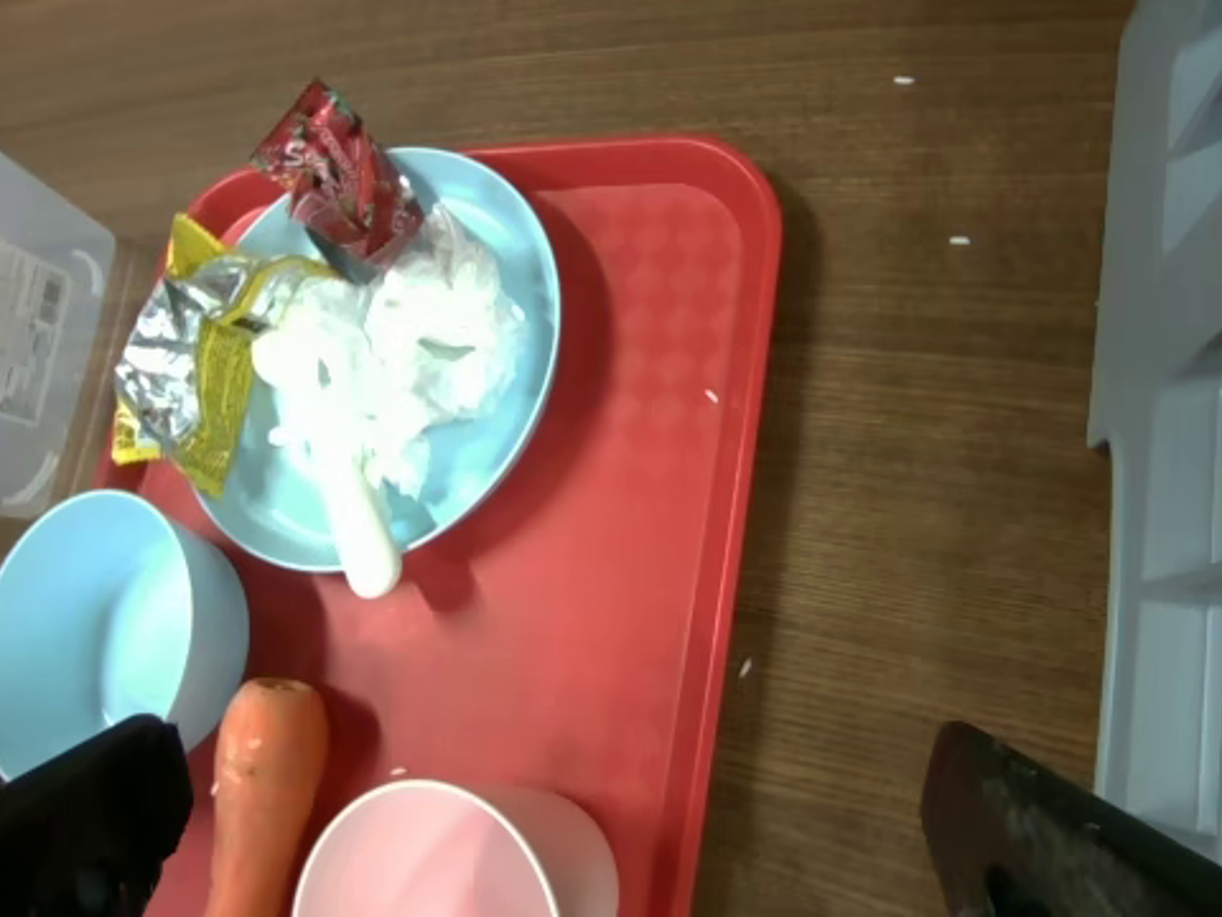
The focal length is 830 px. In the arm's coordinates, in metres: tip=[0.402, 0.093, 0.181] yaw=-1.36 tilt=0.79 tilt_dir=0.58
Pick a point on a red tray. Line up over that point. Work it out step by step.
Red tray: pixel (530, 671)
Going straight down, the gripper lands at: (749, 728)
Offset right in the picture ≈ -0.076 m
Offset up in the picture ≈ 0.018 m
Picture right, in the arm's axes = (cos(yaw), sin(yaw)) = (cos(-1.36), sin(-1.36)) = (0.209, -0.978)
Picture up, in the arm's axes = (-sin(yaw), cos(yaw)) = (0.978, 0.209)
Move = offset right * picture right + offset up * picture up = -0.076 * (0.209, -0.978) + 0.018 * (0.978, 0.209) = (0.002, 0.078) m
Goal = tip + move = (0.402, 0.093) + (0.002, 0.078) = (0.404, 0.171) m
Distance to move = sqrt(0.002^2 + 0.078^2) = 0.078 m
Lined up before moving (within 0.02 m)? 0.078 >= 0.02, so no
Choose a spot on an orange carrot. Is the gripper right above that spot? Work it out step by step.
Orange carrot: pixel (276, 724)
Going straight down, the gripper lands at: (749, 728)
Offset right in the picture ≈ -0.158 m
Offset up in the picture ≈ -0.001 m
Picture right, in the arm's axes = (cos(yaw), sin(yaw)) = (cos(-1.36), sin(-1.36)) = (0.209, -0.978)
Picture up, in the arm's axes = (-sin(yaw), cos(yaw)) = (0.978, 0.209)
Move = offset right * picture right + offset up * picture up = -0.158 * (0.209, -0.978) + (-0.001) * (0.978, 0.209) = (-0.034, 0.154) m
Goal = tip + move = (0.402, 0.093) + (-0.034, 0.154) = (0.368, 0.247) m
Distance to move = sqrt((-0.034)^2 + 0.154^2) = 0.158 m
Lined up (within 0.02 m)? 0.158 >= 0.02, so no
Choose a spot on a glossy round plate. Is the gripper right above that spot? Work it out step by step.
Glossy round plate: pixel (268, 508)
Going straight down, the gripper lands at: (749, 728)
Offset right in the picture ≈ -0.196 m
Offset up in the picture ≈ 0.087 m
Picture right, in the arm's axes = (cos(yaw), sin(yaw)) = (cos(-1.36), sin(-1.36)) = (0.209, -0.978)
Picture up, in the arm's axes = (-sin(yaw), cos(yaw)) = (0.978, 0.209)
Move = offset right * picture right + offset up * picture up = -0.196 * (0.209, -0.978) + 0.087 * (0.978, 0.209) = (0.044, 0.210) m
Goal = tip + move = (0.402, 0.093) + (0.044, 0.210) = (0.446, 0.303) m
Distance to move = sqrt(0.044^2 + 0.210^2) = 0.215 m
Lined up (within 0.02 m)? 0.215 >= 0.02, so no
